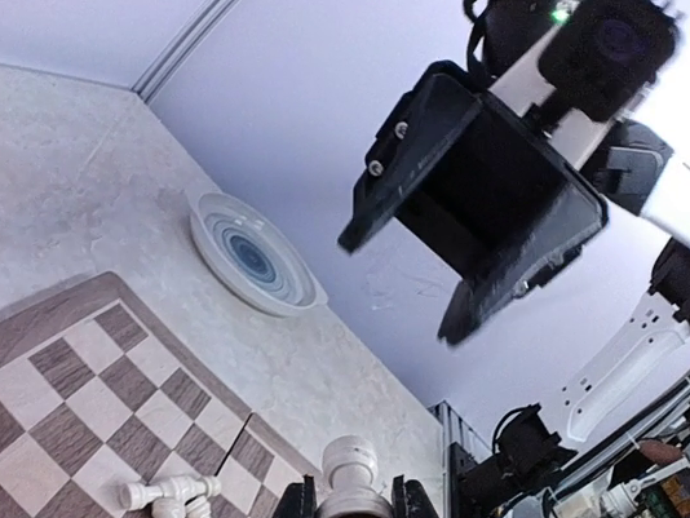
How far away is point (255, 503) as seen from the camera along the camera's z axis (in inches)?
9.56

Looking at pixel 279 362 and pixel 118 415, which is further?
pixel 279 362

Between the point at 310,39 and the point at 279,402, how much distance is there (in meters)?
0.543

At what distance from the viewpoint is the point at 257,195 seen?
0.721m

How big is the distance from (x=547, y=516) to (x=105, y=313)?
78.4 cm

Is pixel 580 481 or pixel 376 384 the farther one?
pixel 580 481

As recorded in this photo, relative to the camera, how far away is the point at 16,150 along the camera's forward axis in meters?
0.322

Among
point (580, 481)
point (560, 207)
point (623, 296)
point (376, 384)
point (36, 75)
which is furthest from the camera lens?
point (580, 481)

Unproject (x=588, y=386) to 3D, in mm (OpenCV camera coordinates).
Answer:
(274, 142, 449)

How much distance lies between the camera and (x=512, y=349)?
69.6cm

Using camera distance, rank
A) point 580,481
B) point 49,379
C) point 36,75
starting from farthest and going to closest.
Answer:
1. point 580,481
2. point 36,75
3. point 49,379

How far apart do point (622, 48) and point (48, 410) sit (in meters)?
0.282

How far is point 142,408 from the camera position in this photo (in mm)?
232

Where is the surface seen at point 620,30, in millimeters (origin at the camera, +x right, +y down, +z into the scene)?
(89, -75, 116)

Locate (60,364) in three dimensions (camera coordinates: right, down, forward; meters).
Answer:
(-0.152, 0.055, 0.206)

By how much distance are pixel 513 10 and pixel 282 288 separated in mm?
408

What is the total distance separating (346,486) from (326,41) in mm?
686

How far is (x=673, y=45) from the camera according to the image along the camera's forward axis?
10.7 cm

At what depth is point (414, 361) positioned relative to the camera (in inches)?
28.63

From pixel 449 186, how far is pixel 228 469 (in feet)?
0.666

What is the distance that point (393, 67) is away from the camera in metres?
0.645

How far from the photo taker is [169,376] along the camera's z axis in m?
0.269

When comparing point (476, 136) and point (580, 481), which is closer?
point (476, 136)
